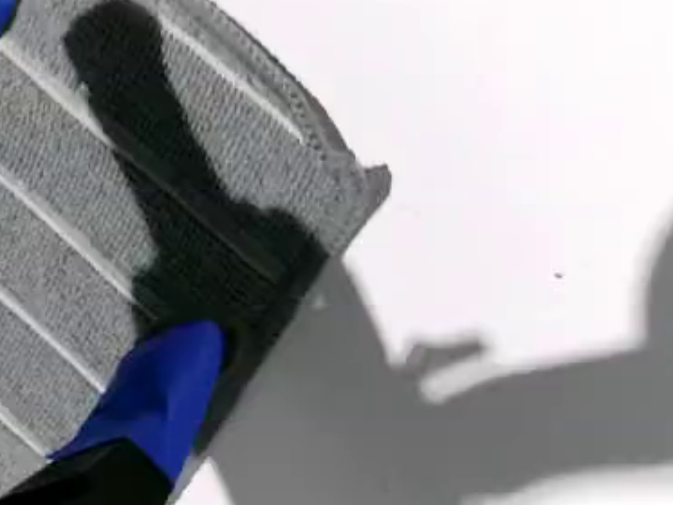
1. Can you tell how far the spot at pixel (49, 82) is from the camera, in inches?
6.9 in
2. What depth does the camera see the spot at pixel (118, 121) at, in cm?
17.1 cm
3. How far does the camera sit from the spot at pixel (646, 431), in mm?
148 mm
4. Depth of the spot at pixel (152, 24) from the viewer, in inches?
6.4 in
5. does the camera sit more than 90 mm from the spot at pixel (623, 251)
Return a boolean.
true
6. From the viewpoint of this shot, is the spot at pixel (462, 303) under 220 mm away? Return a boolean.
true
